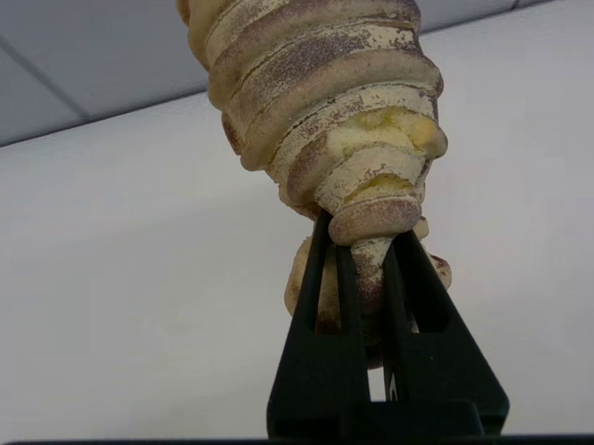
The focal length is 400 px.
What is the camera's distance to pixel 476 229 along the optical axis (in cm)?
31.2

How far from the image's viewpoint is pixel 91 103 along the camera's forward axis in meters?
0.353

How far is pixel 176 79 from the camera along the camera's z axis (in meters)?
0.350

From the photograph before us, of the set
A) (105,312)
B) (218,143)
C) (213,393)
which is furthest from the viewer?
(218,143)

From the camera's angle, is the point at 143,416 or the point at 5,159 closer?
the point at 143,416

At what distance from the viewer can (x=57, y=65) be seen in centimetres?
30.6

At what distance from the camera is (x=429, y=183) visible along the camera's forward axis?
327 mm

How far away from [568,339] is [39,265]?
1.376 ft

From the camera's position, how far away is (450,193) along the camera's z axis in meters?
0.323

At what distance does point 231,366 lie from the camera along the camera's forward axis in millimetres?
301

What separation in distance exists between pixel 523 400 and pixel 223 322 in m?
0.230

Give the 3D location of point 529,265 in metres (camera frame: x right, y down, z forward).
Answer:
(0.185, 0.034, 0.300)

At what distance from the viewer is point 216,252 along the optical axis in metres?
0.327

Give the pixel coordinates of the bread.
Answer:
[327,104]

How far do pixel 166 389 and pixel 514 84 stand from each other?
388 millimetres

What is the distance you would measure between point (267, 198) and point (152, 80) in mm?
137

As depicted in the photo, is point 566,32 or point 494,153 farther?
point 566,32

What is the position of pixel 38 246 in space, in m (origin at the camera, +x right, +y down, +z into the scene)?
(-0.210, 0.020, 0.343)
